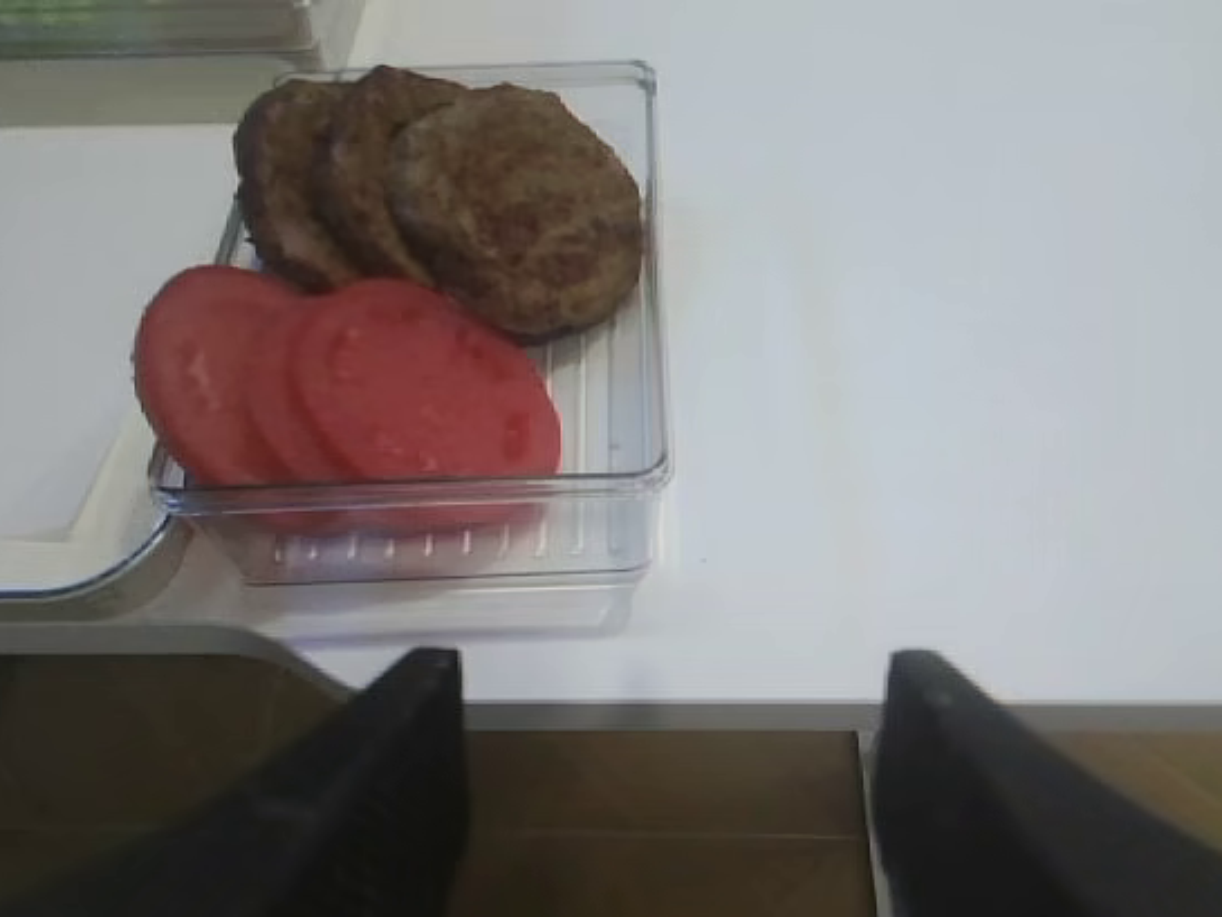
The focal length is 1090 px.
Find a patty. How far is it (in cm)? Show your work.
Location: (519, 207)
Edges: (444, 109), (602, 319)
Span in pixels = sqrt((602 - 444)^2 + (319 - 109)^2) = 263 px
Real span ≈ 8.1 cm
Depth = focal length * real span / span in pixels = 1090 * 8.1 / 263 = 33.6 cm
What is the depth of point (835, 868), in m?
1.107
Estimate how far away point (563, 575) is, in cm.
31.9
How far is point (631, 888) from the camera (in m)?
1.102
